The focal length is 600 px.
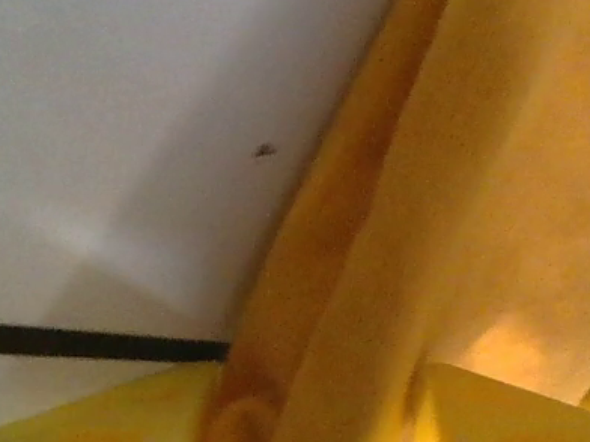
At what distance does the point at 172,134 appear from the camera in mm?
66

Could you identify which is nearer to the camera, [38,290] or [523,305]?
[38,290]

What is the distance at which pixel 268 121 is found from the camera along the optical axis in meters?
0.07

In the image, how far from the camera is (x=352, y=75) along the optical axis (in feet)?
0.26

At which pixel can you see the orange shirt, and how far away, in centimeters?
(553, 110), 10.4 centimeters

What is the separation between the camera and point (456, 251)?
0.292ft

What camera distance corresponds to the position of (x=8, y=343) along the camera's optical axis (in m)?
0.07

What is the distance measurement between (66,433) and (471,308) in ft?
0.24

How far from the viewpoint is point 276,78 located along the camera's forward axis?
7.1 cm

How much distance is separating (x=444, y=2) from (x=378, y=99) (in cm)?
1.6

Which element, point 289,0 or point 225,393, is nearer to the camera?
point 289,0

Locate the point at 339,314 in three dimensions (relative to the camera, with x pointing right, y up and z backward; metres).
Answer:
(0.006, -0.013, -0.086)

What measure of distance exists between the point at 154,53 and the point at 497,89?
0.154 ft

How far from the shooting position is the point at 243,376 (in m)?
0.09

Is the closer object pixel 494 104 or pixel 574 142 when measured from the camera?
pixel 494 104

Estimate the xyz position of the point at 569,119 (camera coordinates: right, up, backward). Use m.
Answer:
(0.052, 0.019, -0.110)

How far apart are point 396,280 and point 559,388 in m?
0.10

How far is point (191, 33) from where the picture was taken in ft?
0.20
